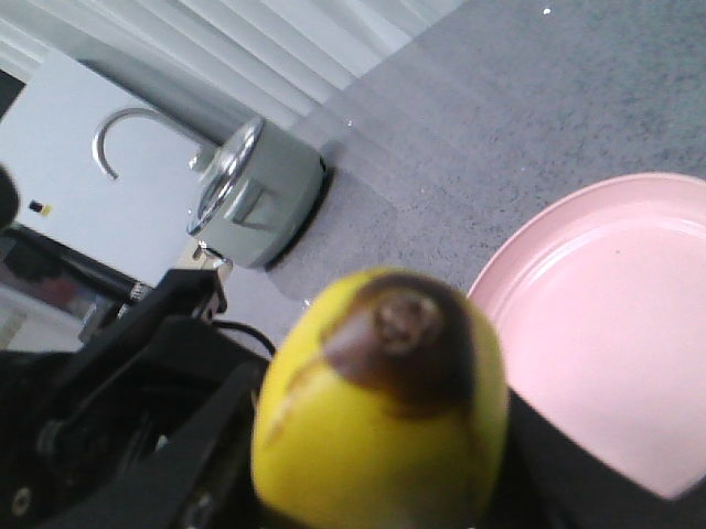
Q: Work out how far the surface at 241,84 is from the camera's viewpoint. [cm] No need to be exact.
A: Depth: 137 centimetres.
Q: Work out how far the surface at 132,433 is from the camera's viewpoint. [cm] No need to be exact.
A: Depth: 16 centimetres.
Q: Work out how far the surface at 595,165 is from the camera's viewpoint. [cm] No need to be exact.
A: Depth: 39 centimetres.
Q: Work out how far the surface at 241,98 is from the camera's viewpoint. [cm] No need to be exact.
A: Depth: 144 centimetres.
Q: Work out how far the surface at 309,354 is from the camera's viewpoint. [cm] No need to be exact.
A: Depth: 7 centimetres.
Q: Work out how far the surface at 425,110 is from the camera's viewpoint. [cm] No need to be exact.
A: Depth: 72 centimetres.
